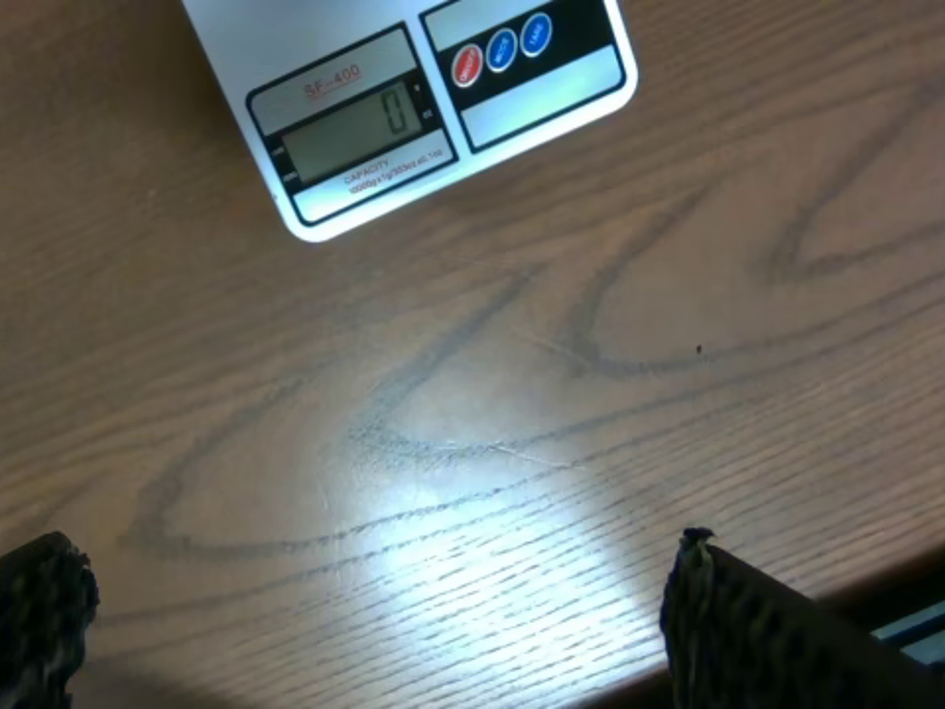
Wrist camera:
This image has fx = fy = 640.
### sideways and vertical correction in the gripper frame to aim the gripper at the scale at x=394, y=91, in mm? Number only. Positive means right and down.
[4, -55]

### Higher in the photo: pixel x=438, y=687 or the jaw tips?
the jaw tips

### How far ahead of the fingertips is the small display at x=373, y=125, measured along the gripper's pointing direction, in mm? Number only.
190

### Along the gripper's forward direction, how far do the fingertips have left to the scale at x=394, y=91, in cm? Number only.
19.4

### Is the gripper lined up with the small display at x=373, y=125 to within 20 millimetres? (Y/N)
N

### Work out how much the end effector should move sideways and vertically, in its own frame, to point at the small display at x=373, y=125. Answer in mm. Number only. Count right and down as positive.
[-4, -43]

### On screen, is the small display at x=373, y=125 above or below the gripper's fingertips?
above

